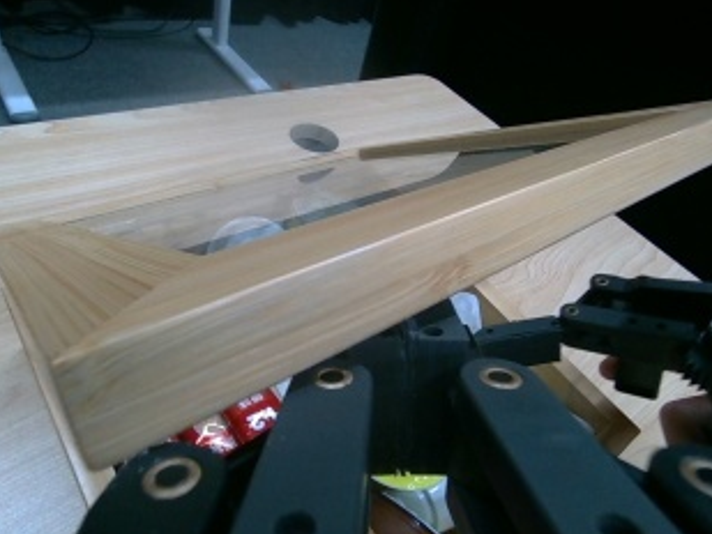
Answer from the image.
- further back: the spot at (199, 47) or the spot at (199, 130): spot at (199, 47)
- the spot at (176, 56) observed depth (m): 1.93
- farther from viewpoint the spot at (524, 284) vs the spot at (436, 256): spot at (524, 284)
